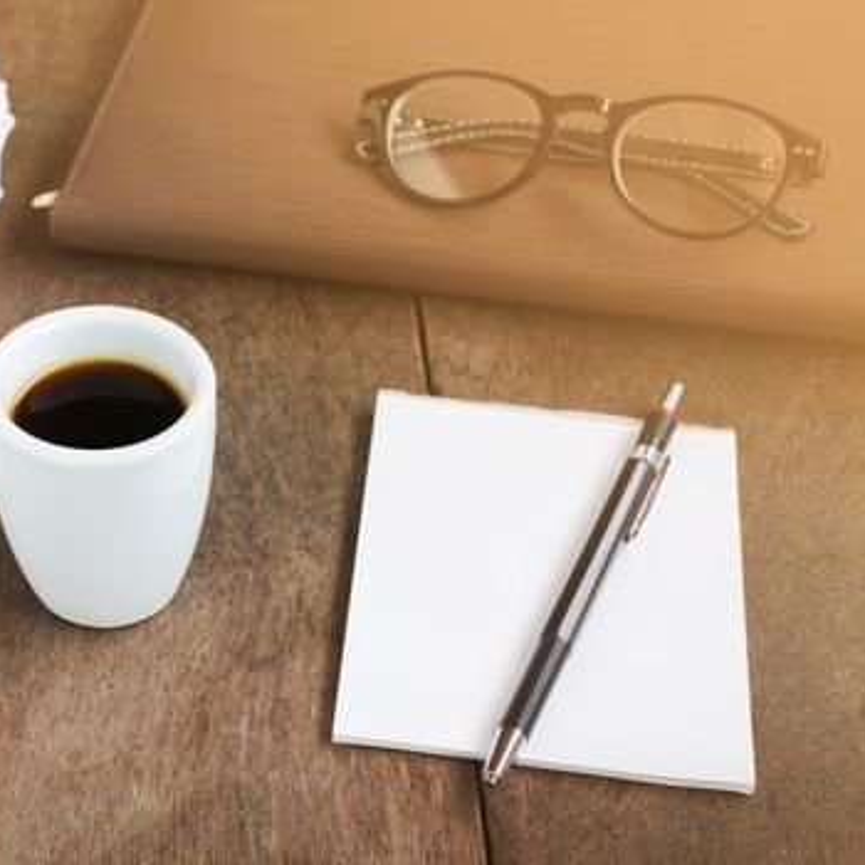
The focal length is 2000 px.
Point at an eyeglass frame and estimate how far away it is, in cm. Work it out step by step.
Location: (616, 119)
Edge pixels: (359, 119), (824, 169)
Apparent size = √((824 - 359)² + (169 - 119)²) = 468 px
Real size ≈ 14.3 cm
Distance from the camera = focal length · real size / apparent size = 2000 · 14.3 / 468 = 61.1 cm
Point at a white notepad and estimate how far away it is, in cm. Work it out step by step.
Location: (507, 574)
Edge pixels: (364, 505), (745, 693)
Apparent size = √((745 - 364)² + (693 - 505)²) = 425 px
Real size ≈ 11.4 cm
Distance from the camera = focal length · real size / apparent size = 2000 · 11.4 / 425 = 53.6 cm
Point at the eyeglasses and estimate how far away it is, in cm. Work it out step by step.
Location: (628, 137)
Edge pixels: (362, 122), (821, 176)
Apparent size = √((821 - 362)² + (176 - 122)²) = 462 px
Real size ≈ 14.5 cm
Distance from the camera = focal length · real size / apparent size = 2000 · 14.5 / 462 = 62.8 cm
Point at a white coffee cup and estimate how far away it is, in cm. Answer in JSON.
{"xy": [75, 493], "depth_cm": 48.0}
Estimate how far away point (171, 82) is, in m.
0.641
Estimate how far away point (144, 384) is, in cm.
50.3
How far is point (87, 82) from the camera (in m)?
0.665
